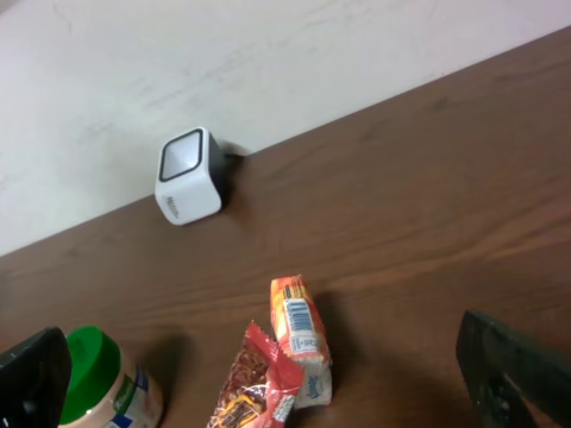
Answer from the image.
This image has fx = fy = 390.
[INFO] the point at (317, 55) z distance from camera (mm): 537
[INFO] the point at (27, 297) vs the point at (250, 392) closest: point at (250, 392)
[INFO] the point at (481, 149) to the point at (110, 296) dist (mm): 450
